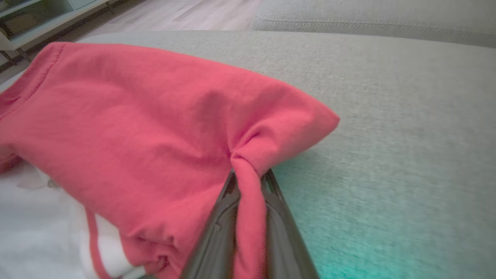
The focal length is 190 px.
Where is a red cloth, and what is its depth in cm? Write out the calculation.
Location: (136, 120)
Opposite edges: (112, 222), (195, 57)
Span in the image = sqrt((195 - 112)^2 + (222 - 57)^2) = 185 px
Real span ≈ 9.6 cm
Depth = focal length * real span / span in the image = 190 * 9.6 / 185 = 9.9 cm
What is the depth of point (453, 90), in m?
0.131
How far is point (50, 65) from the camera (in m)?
0.138
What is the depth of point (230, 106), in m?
0.095
